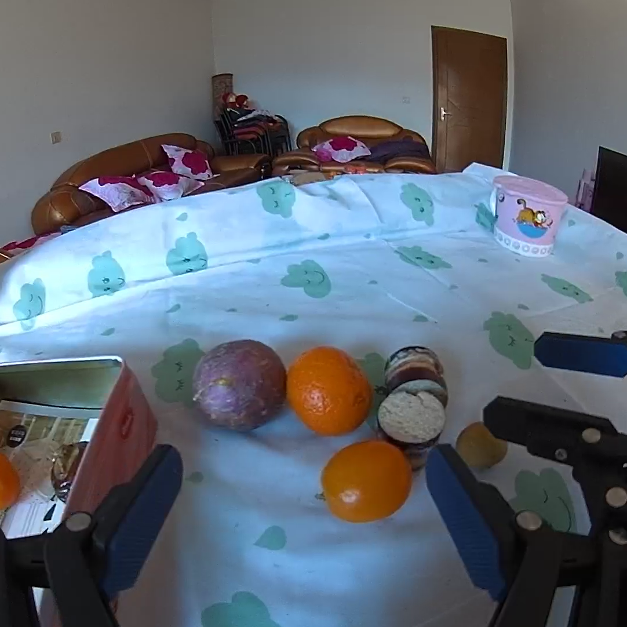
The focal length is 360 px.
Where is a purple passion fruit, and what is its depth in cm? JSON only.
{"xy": [238, 385], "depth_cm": 16.5}
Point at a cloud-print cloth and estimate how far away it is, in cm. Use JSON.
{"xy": [312, 281], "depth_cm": 32.2}
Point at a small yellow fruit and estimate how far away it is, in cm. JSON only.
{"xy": [479, 446], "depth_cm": 15.2}
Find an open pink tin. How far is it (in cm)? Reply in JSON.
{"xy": [120, 414], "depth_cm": 15.4}
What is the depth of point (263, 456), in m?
0.18
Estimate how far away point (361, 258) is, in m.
0.35
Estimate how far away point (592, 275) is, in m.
0.32
